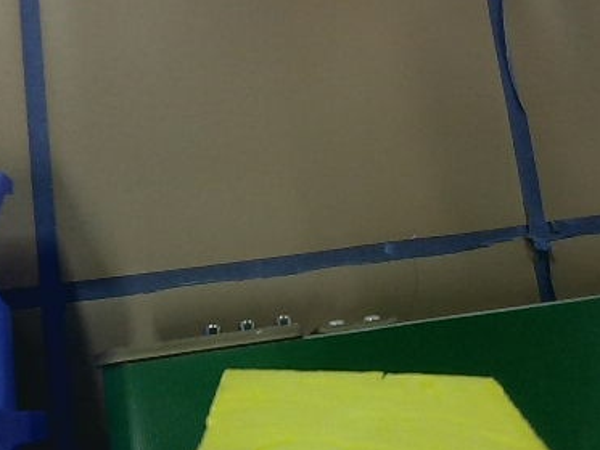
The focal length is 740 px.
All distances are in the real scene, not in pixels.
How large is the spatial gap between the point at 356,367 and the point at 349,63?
0.575ft

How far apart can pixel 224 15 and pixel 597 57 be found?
198 millimetres

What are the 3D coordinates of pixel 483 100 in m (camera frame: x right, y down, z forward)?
(0.095, -0.065, 0.393)

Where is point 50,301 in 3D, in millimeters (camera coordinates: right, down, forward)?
(-119, 37, 354)

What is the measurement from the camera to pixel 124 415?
0.914ft

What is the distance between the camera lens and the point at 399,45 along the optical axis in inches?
15.64

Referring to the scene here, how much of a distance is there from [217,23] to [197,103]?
0.045 metres

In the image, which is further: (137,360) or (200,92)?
(200,92)

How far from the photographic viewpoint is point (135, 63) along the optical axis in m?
0.386

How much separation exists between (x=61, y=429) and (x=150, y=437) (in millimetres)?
85

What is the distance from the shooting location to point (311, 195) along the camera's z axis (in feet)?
1.231

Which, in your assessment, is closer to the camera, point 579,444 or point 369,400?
point 369,400

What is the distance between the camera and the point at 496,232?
37.6 cm

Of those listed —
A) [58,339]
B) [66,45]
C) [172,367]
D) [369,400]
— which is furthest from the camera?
[66,45]

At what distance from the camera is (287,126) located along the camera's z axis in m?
0.383

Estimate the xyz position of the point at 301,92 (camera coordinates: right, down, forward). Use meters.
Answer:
(0.001, -0.068, 0.388)

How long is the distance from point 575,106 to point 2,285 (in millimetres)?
303

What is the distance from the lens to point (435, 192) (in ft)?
1.244

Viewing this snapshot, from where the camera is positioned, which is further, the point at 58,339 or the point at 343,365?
the point at 58,339

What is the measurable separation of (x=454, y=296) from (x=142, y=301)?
0.501 feet

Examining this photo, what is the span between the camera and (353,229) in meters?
0.372

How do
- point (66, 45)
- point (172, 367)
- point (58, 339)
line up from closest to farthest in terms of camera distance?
point (172, 367), point (58, 339), point (66, 45)

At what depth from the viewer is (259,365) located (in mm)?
285
